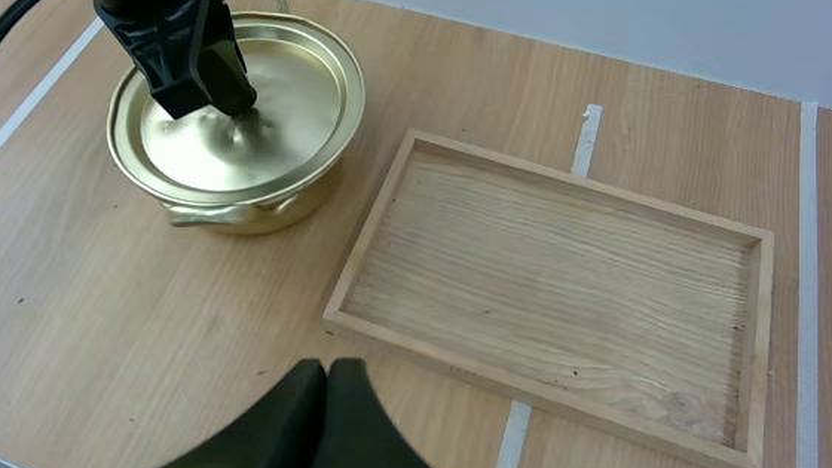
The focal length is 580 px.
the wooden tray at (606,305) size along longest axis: 25.9 cm
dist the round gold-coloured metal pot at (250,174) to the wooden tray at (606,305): 24.2 cm
